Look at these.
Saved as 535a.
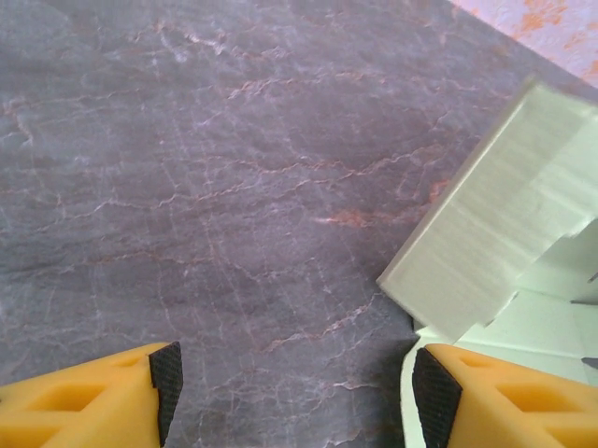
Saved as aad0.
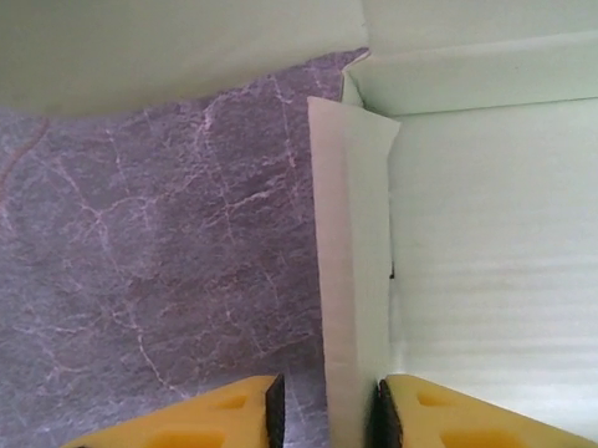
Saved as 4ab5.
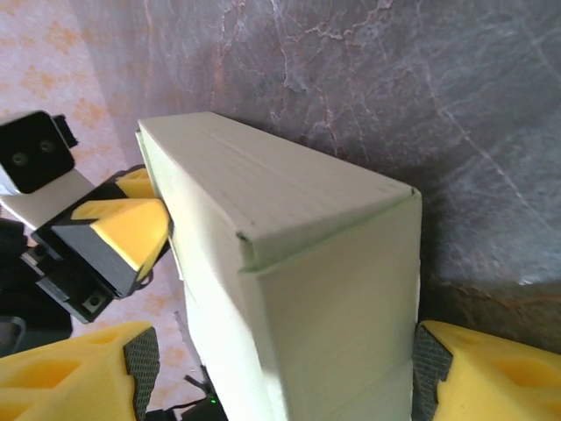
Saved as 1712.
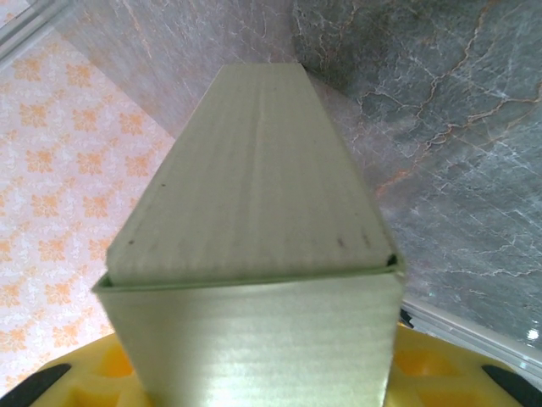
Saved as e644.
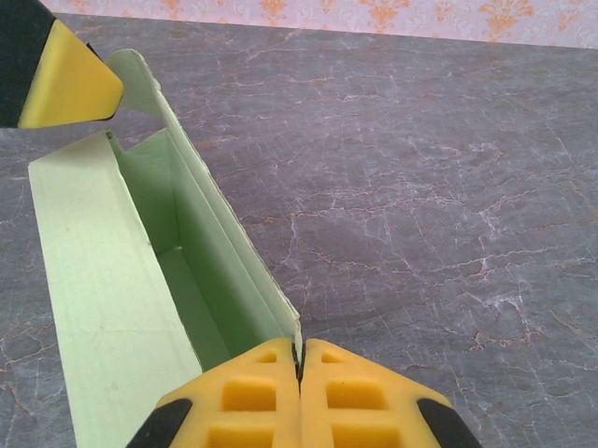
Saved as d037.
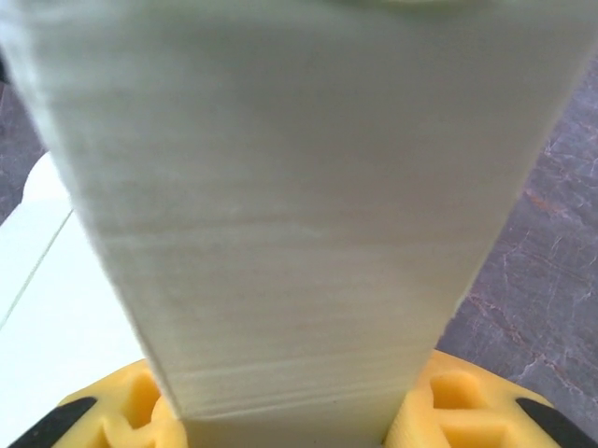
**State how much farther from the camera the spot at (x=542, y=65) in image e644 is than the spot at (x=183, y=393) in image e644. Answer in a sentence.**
It's 356mm farther away.

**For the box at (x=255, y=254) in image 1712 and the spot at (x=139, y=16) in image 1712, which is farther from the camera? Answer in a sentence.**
The spot at (x=139, y=16) in image 1712 is farther.

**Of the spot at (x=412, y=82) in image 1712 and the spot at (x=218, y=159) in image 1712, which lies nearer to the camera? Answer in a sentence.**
The spot at (x=218, y=159) in image 1712 is nearer the lens.

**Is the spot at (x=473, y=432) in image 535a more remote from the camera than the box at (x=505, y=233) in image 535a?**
No.

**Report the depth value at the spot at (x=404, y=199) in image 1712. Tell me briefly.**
Depth: 205mm.

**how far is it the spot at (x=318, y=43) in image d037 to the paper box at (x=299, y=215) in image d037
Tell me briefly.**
Roughly 19mm.

